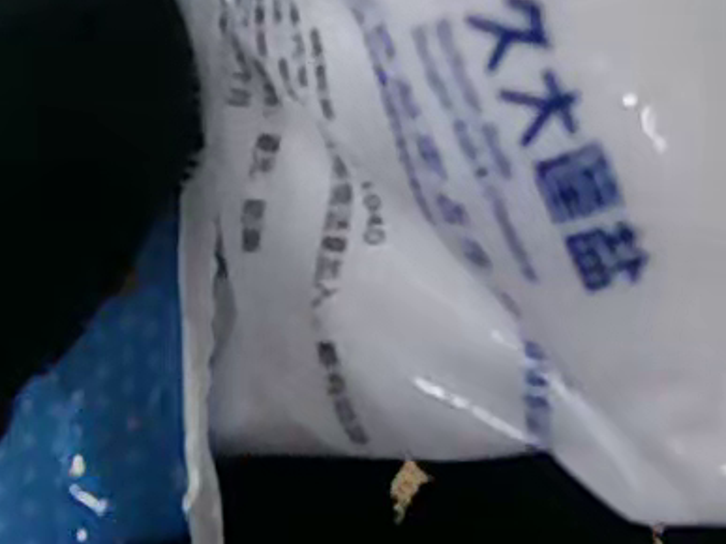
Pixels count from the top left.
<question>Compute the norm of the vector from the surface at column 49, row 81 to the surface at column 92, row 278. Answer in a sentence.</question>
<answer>Taking depth into account, the surface at column 49, row 81 and the surface at column 92, row 278 are 1.6 centimeters apart.</answer>
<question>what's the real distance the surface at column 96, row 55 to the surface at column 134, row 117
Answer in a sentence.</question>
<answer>Going straight from the surface at column 96, row 55 to the surface at column 134, row 117 covers 0.6 centimeters.</answer>
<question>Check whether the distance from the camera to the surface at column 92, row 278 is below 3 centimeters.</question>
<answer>No</answer>
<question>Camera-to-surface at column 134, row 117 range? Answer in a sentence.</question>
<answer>The surface at column 134, row 117 has a depth from the camera of 8.3 centimeters.</answer>
